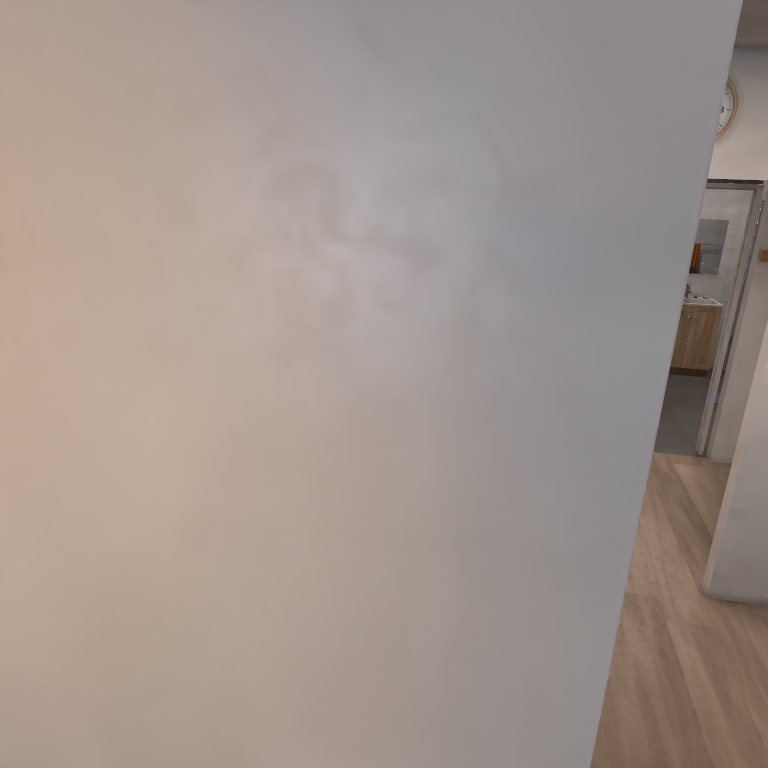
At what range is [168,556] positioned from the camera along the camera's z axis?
12.22 inches

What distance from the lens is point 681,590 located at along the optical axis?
329.7 centimetres

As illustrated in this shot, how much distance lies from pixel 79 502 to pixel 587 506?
0.25m

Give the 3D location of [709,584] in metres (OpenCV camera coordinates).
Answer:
(1.741, 1.072, 3.232)

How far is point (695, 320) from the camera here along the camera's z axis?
6.63m

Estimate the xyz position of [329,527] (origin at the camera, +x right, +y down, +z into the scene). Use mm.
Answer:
(-27, 72, 301)

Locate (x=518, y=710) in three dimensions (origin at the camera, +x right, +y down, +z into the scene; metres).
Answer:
(0.075, 0.182, 0.337)

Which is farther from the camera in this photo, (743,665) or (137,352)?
(743,665)

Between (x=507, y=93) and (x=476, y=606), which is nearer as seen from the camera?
(x=507, y=93)

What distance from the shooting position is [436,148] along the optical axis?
241 millimetres

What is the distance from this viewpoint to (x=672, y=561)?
3544 mm

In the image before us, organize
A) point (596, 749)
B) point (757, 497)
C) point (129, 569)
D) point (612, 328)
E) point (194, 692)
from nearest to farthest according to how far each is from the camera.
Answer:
point (612, 328) → point (129, 569) → point (194, 692) → point (596, 749) → point (757, 497)

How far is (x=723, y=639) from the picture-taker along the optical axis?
2.96 m

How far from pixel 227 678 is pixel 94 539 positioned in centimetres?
10.8

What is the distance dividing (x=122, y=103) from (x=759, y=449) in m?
3.35

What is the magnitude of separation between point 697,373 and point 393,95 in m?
7.51

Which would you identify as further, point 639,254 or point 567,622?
point 567,622

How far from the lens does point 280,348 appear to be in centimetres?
27.1

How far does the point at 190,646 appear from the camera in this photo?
33.0cm

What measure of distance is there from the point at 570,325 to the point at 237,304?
146mm

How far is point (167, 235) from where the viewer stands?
0.26 meters

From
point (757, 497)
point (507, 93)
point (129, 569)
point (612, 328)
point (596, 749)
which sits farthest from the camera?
point (757, 497)

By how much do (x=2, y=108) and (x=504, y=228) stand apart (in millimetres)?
207
